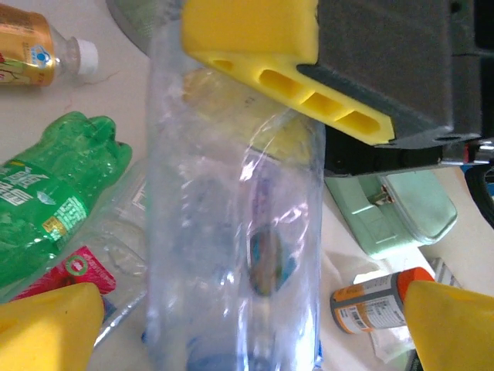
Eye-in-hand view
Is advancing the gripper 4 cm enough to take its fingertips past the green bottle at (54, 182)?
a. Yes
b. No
b
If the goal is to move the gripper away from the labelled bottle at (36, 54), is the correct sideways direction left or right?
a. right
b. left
a
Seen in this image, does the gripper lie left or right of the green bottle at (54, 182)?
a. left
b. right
b
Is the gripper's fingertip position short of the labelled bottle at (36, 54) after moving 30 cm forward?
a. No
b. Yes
a
